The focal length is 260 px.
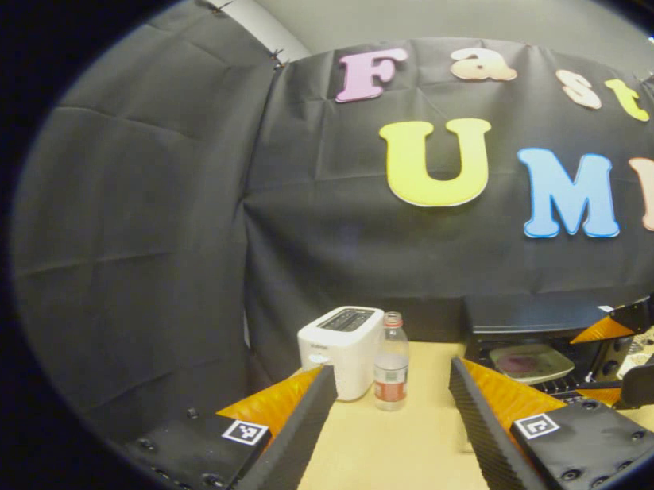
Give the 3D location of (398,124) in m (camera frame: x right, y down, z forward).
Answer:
(0.214, -0.460, 0.734)

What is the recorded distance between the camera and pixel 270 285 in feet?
2.930

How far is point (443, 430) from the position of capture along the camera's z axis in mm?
300

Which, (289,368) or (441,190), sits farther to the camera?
(289,368)

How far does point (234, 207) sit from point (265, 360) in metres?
0.700

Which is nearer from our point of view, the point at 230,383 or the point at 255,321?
the point at 230,383

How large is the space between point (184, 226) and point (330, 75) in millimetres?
881

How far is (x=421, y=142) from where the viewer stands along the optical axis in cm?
69.5

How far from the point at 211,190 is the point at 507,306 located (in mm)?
894

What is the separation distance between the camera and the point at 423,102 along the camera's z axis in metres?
0.704

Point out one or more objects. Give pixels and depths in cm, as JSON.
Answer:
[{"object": "bottle", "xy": [391, 361], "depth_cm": 39.1}, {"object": "toaster", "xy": [342, 349], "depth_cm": 43.7}]

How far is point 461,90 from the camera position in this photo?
2.107ft

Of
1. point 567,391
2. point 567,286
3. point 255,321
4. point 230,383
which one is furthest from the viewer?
point 255,321

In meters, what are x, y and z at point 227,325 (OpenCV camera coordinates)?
(-0.346, 0.294, 0.773)

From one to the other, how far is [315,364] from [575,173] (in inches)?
37.30

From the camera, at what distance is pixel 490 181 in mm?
609

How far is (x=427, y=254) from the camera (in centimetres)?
69.9

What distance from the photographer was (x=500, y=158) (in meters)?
0.593
